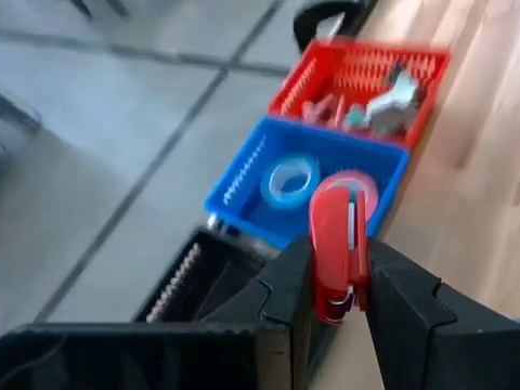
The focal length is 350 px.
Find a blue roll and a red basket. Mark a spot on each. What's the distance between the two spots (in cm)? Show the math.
Blue roll: at (294, 169), depth ~ 35.4 cm
Red basket: at (343, 66), depth ~ 39.7 cm
Difference in the image plane ~ 13.2 cm
Depth difference = 39.7 - 35.4 = 4.3 cm
Distance = sqrt(difference in the image plane**2 + depth difference**2) = sqrt(13.2**2 + 4.3**2) = 13.9 cm
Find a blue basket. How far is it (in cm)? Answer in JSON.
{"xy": [282, 139], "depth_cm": 36.4}
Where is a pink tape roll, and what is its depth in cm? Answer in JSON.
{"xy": [356, 180], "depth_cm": 31.4}
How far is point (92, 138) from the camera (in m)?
2.10
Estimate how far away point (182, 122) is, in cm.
188.5
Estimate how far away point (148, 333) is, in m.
0.03
